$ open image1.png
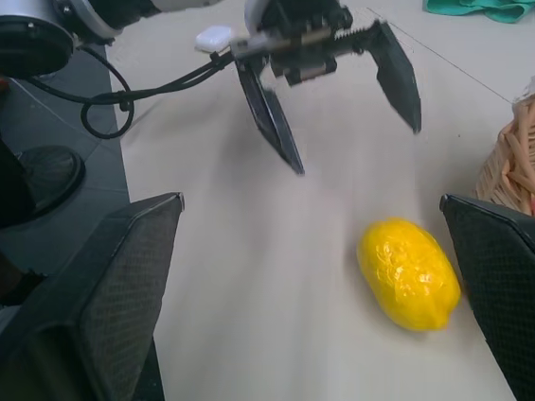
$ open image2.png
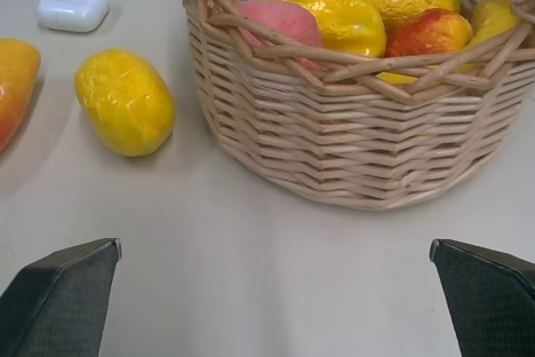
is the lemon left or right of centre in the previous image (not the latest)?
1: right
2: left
1
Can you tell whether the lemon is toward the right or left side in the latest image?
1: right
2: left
2
